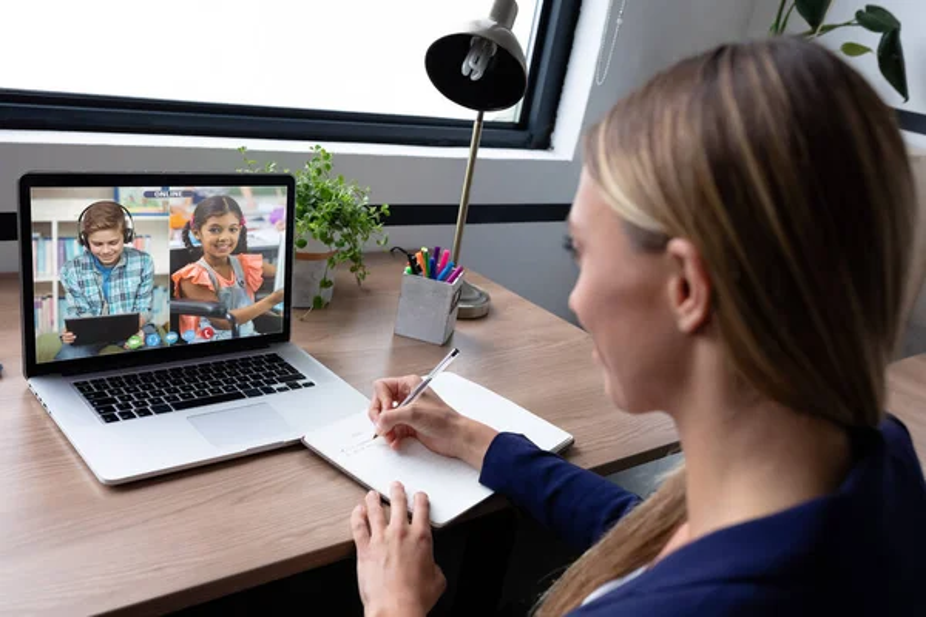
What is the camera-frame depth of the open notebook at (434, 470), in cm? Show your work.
Opposite edges: (302, 439), (573, 441)
True size across the line of sight: about 31.3 cm
Size in the image = sqrt((573 - 302)^2 + (441 - 439)^2) = 271 px
Focal length: about 820 px
Depth = focal length * true size / size in the image = 820 * 31.3 / 271 = 94.7 cm
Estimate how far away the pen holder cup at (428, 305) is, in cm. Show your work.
Opposite edges: (432, 279), (422, 341)
True size across the line of sight: about 10.1 cm
Size in the image = sqrt((432 - 422)^2 + (341 - 279)^2) = 63 px
Depth = focal length * true size / size in the image = 820 * 10.1 / 63 = 131.5 cm
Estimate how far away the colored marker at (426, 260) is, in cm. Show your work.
Opposite edges: (424, 246), (428, 278)
True size across the line of sight: about 5.1 cm
Size in the image = sqrt((428 - 424)^2 + (278 - 246)^2) = 32 px
Depth = focal length * true size / size in the image = 820 * 5.1 / 32 = 130.7 cm
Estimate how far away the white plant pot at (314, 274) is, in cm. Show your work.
Opposite edges: (315, 241), (312, 308)
True size across the line of sight: about 11.2 cm
Size in the image = sqrt((315 - 312)^2 + (308 - 241)^2) = 67 px
Depth = focal length * true size / size in the image = 820 * 11.2 / 67 = 137.1 cm
